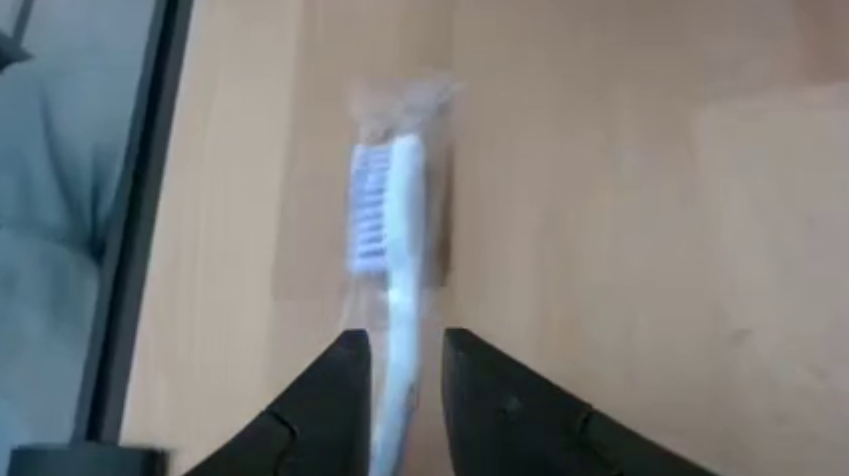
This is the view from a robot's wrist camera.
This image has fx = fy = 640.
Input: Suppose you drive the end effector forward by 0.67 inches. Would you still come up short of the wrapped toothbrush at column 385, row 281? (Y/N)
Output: Y
